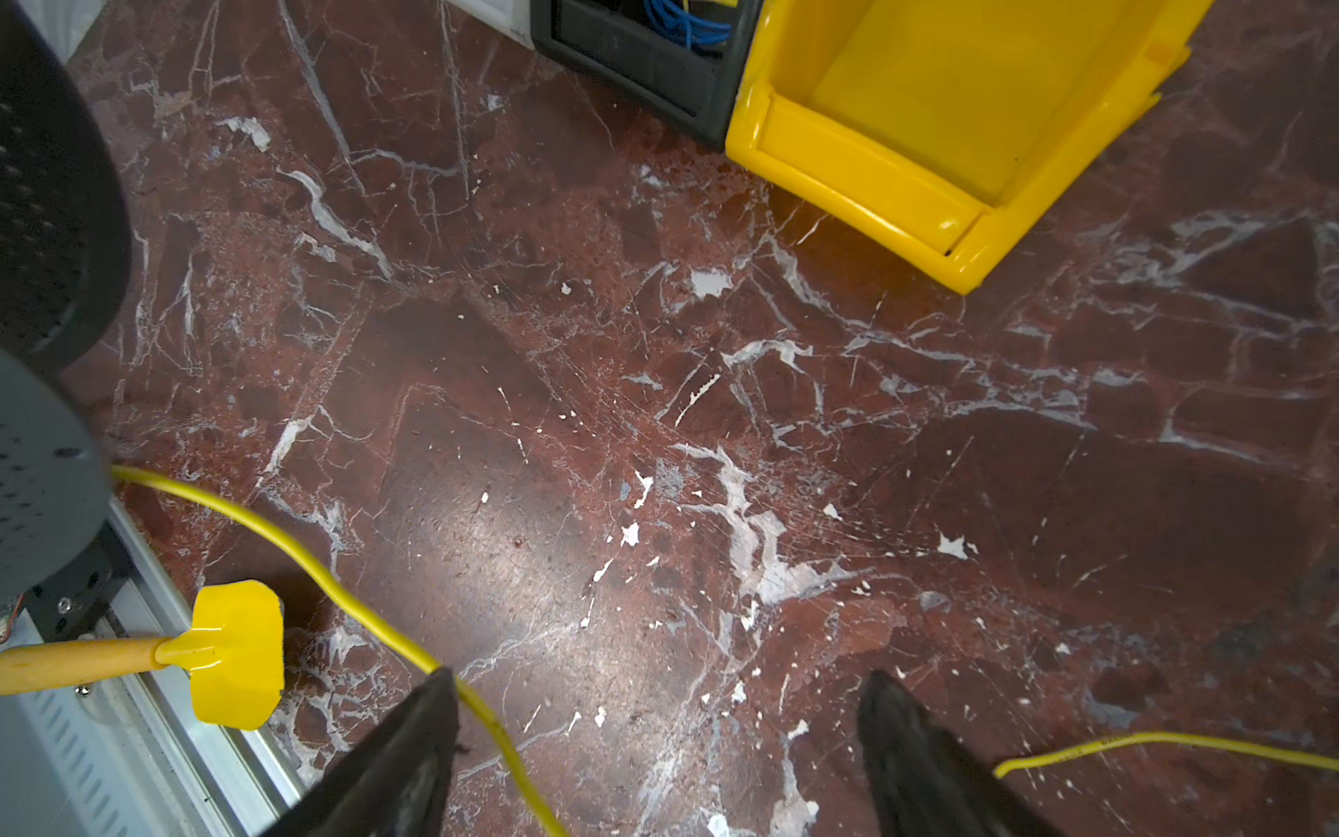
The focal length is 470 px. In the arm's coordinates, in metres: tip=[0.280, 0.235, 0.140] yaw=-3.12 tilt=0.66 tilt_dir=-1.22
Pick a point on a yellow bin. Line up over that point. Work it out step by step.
Yellow bin: pixel (927, 114)
Spot straight below the gripper: (715, 579)
Gap right in the picture ~ 0.105 m
Gap up in the picture ~ 0.203 m
Picture right, in the arm's axes = (cos(yaw), sin(yaw)) = (cos(-3.12), sin(-3.12)) = (-1.000, -0.022)
Picture up, in the arm's axes = (-sin(yaw), cos(yaw)) = (0.022, -1.000)
Move = gap right * picture right + gap up * picture up = 0.105 * (-1.000, -0.022) + 0.203 * (0.022, -1.000) = (-0.101, -0.205) m
New position = tip + move = (0.280, 0.235) + (-0.101, -0.205) = (0.179, 0.030) m
Length of the move = sqrt((-0.101)**2 + (-0.205)**2) = 0.229 m
Already lined up (within 0.02 m)? 0.229 >= 0.02, so no
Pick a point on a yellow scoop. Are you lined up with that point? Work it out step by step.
Yellow scoop: pixel (230, 649)
Spot straight below the gripper: (715, 579)
Gap right in the picture ~ -0.280 m
Gap up in the picture ~ -0.045 m
Picture right, in the arm's axes = (cos(yaw), sin(yaw)) = (cos(-3.12), sin(-3.12)) = (-1.000, -0.022)
Picture up, in the arm's axes = (-sin(yaw), cos(yaw)) = (0.022, -1.000)
Move = gap right * picture right + gap up * picture up = -0.280 * (-1.000, -0.022) + (-0.045) * (0.022, -1.000) = (0.279, 0.051) m
New position = tip + move = (0.280, 0.235) + (0.279, 0.051) = (0.559, 0.286) m
Length of the move = sqrt(0.279**2 + 0.051**2) = 0.284 m
Lined up (within 0.02 m)? 0.284 >= 0.02, so no
